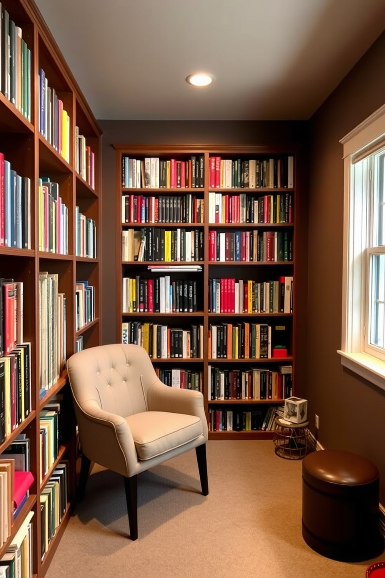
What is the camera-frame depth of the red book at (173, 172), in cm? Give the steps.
Opposite edges: (173, 158), (173, 188)
Real size parallel to the image plane ≈ 23.2 cm
Size in the image = 188 - 158 = 30 px
Focal length ≈ 410 px
Distance = focal length · real size / size in the image = 410 · 23.2 / 30 = 317.1 cm
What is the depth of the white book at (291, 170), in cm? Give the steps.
Opposite edges: (291, 156), (290, 188)
Real size parallel to the image plane ≈ 25.6 cm
Size in the image = √((291 - 290)² + (188 - 156)²) = 32 px
Distance = focal length · real size / size in the image = 410 · 25.6 / 32 = 328.0 cm
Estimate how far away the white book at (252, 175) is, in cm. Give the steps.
Opposite edges: (252, 159), (252, 188)
Real size parallel to the image plane ≈ 22.6 cm
Size in the image = 188 - 159 = 29 px
Distance = focal length · real size / size in the image = 410 · 22.6 / 29 = 319.5 cm
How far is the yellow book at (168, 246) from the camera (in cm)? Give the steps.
Opposite edges: (168, 230), (167, 261)
Real size parallel to the image plane ≈ 24.5 cm
Size in the image = √((168 - 167)² + (261 - 230)²) = 31 px
Distance = focal length · real size / size in the image = 410 · 24.5 / 31 = 324.0 cm
